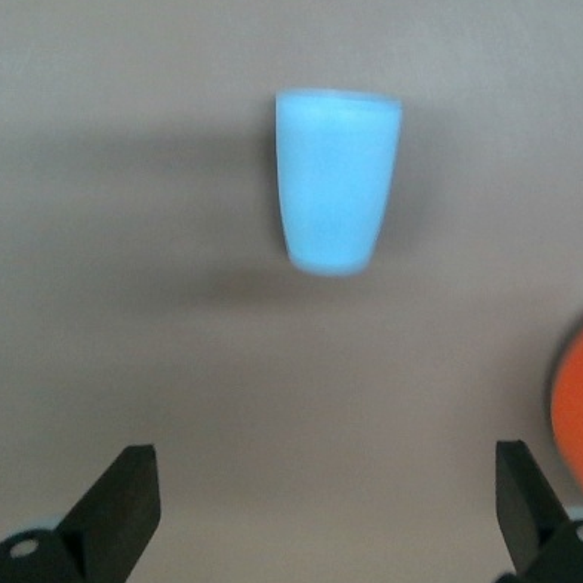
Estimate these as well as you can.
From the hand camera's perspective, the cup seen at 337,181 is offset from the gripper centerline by 7.5 centimetres up.
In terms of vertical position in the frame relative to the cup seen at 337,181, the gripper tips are further down.
